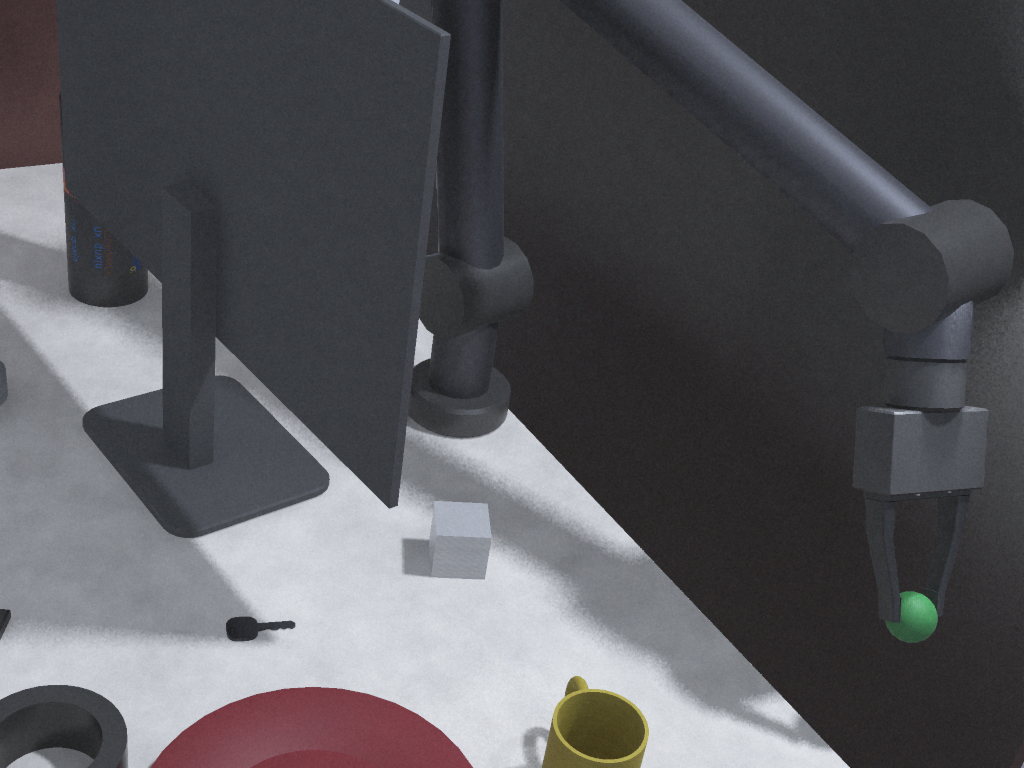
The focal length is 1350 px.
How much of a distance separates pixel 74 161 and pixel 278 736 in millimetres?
669

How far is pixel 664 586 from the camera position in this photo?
1243mm

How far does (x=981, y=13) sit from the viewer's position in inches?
43.79

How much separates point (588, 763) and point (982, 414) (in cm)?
40.8

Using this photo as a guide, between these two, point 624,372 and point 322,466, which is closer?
point 322,466

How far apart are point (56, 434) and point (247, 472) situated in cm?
19.5

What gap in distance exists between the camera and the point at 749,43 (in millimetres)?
1354

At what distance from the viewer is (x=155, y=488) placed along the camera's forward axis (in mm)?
1247

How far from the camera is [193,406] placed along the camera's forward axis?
123.9cm

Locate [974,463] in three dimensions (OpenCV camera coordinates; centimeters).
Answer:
(36.0, 6.2, 105.0)

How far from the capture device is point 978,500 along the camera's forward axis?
121.0 centimetres

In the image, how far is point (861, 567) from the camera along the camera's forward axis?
1355 mm

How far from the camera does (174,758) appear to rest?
3.234 feet

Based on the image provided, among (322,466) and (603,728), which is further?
(322,466)

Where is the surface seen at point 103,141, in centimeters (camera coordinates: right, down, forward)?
(-39.6, -23.5, 130.9)

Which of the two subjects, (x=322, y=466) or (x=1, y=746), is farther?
(x=322, y=466)

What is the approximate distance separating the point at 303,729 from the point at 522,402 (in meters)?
0.891
